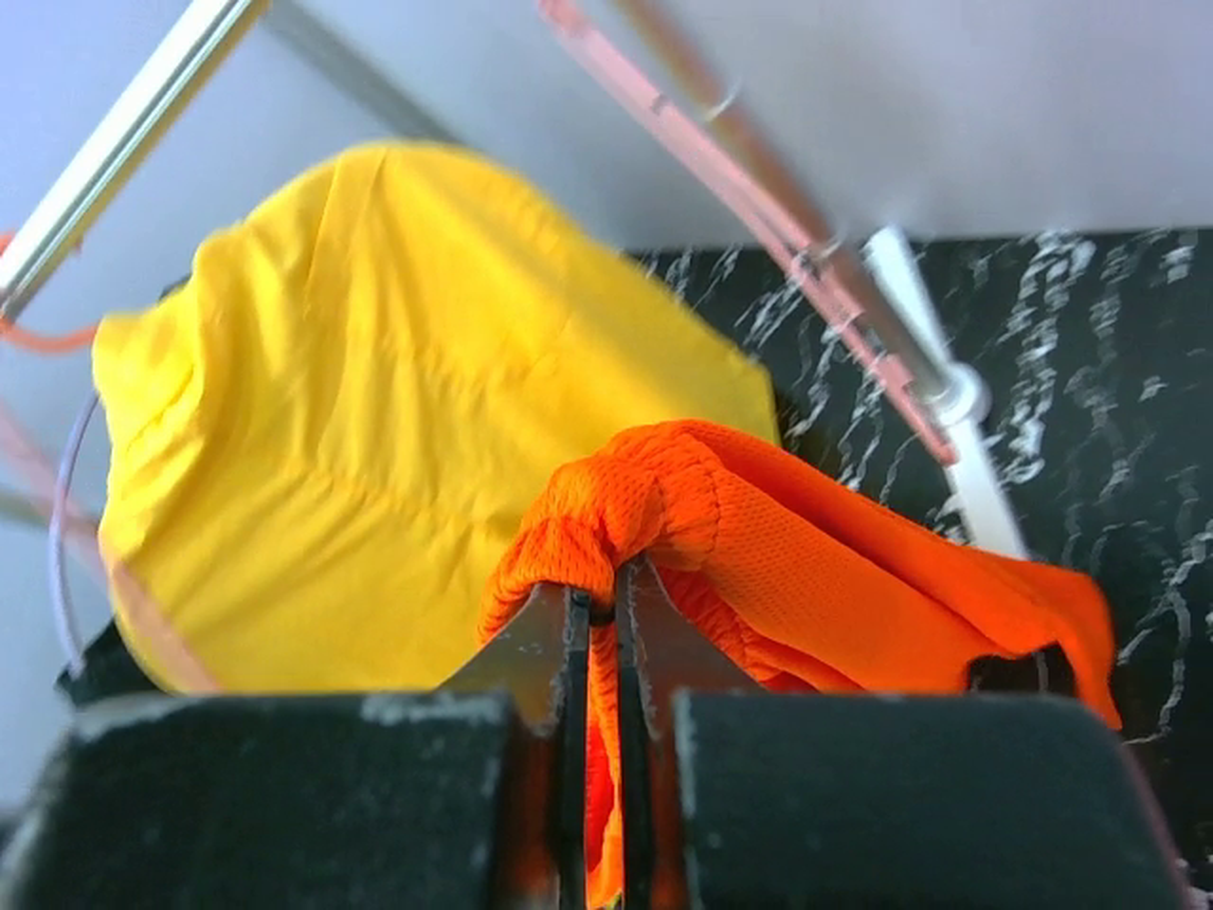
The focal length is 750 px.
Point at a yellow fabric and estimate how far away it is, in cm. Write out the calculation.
Position in the image: (343, 416)
Opposite edges: (147, 589), (611, 250)
Apparent size = √((611 − 147)² + (589 − 250)²) = 575 px
Actual size ≈ 38.0 cm
Distance = focal length × actual size ÷ apparent size = 750 × 38.0 ÷ 575 = 49.6 cm
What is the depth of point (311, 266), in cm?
43.2
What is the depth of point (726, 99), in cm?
33.4
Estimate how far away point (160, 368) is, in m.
0.398
